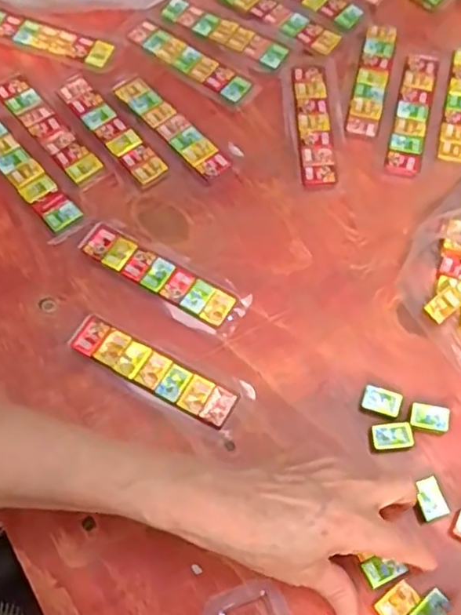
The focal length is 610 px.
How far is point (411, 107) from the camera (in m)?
0.499
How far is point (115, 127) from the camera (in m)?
0.484
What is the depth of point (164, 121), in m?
0.487
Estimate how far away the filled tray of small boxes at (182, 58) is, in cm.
51.5
